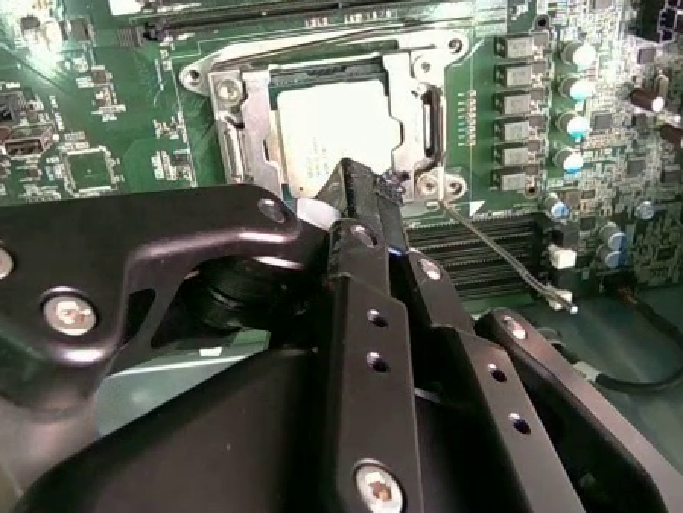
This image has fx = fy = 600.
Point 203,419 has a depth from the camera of 2.9 inches.
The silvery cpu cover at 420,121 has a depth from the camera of 8.6 inches.
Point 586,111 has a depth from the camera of 9.2 inches.
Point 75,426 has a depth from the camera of 2.8 inches.
